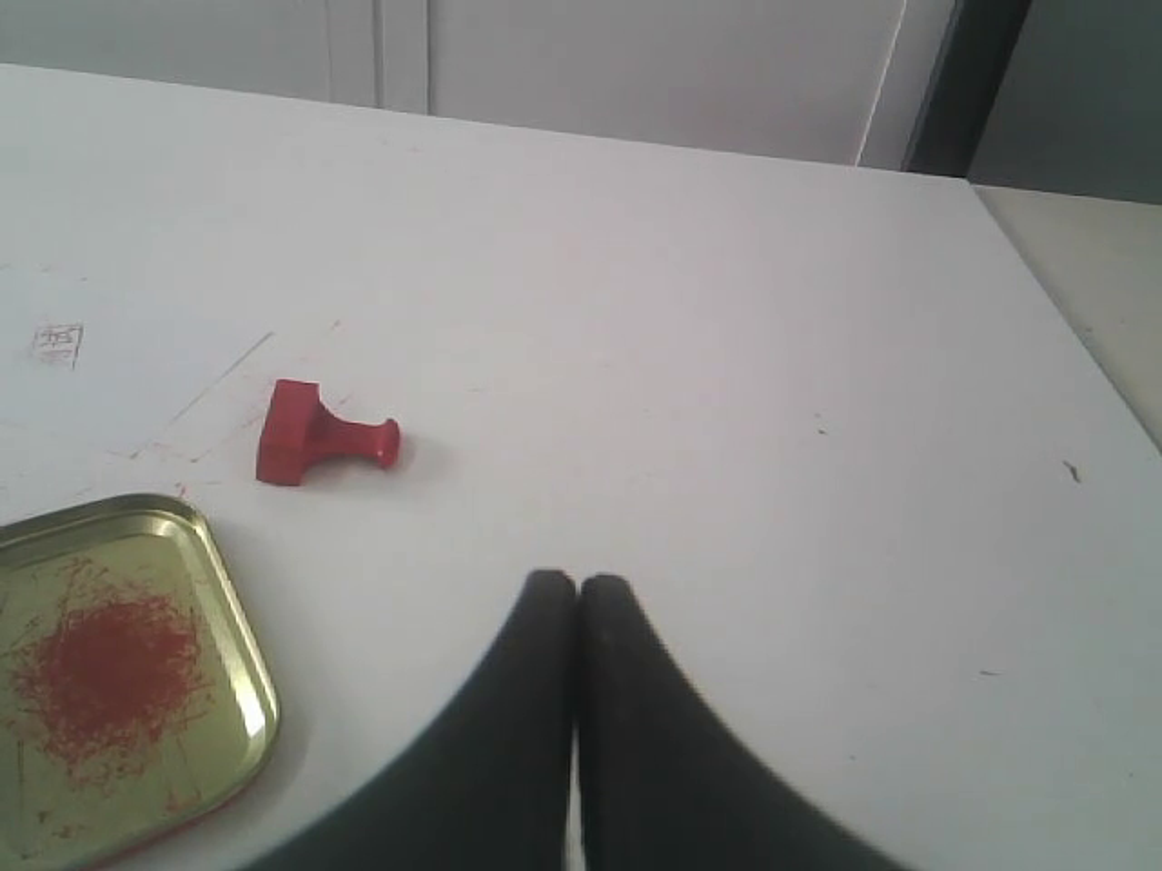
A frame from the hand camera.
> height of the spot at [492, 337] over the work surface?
0 cm
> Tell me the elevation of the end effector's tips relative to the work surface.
16 cm
